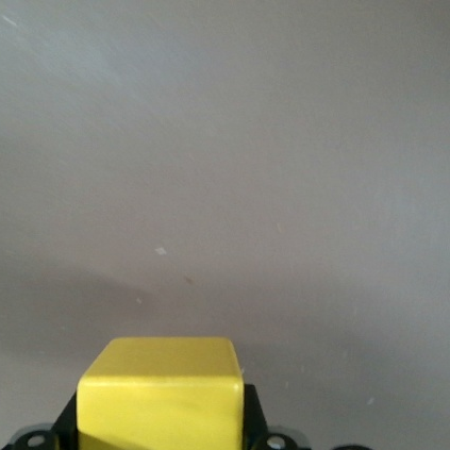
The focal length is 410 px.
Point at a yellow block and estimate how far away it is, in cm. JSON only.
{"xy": [160, 401], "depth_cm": 12.9}
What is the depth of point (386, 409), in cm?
25.0
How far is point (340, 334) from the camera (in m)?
0.241
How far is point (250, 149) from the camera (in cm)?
22.1
